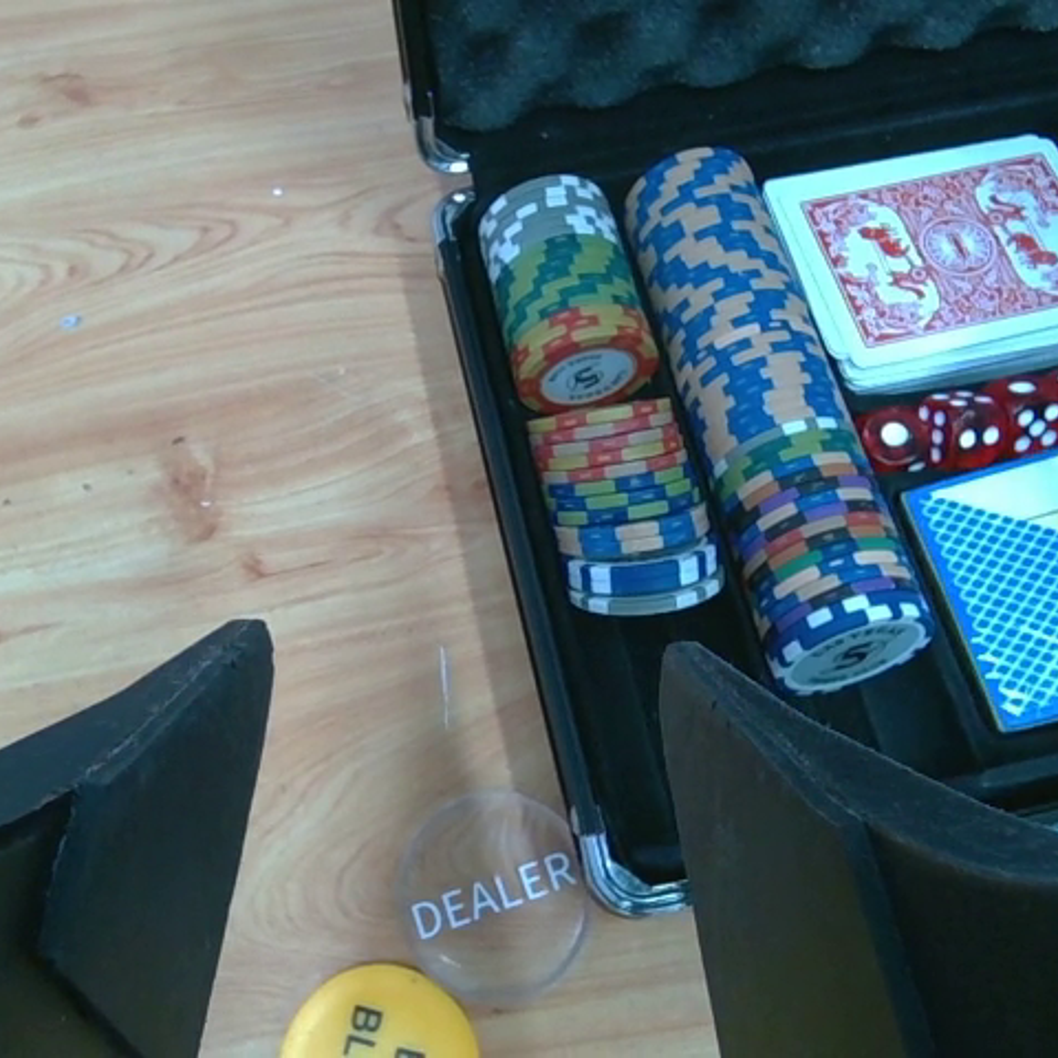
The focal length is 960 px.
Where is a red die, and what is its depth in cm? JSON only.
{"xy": [968, 428], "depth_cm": 25.2}
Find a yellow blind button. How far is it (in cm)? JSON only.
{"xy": [378, 1012], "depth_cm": 22.8}
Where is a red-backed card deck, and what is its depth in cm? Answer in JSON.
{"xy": [955, 252], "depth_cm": 27.3}
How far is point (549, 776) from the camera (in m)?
0.251
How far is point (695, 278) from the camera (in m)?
0.256
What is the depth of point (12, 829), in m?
0.071
